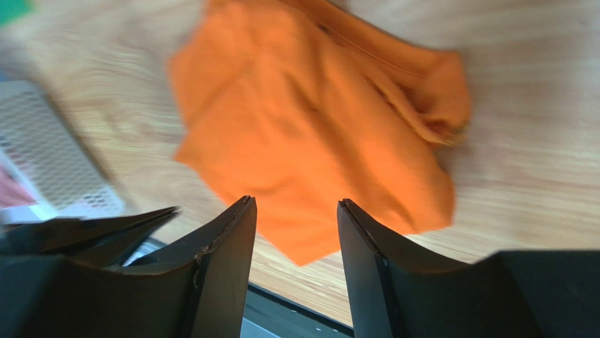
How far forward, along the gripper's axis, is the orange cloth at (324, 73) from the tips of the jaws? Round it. 3 inches.
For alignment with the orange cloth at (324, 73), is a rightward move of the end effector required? Yes.
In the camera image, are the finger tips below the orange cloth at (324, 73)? Yes.
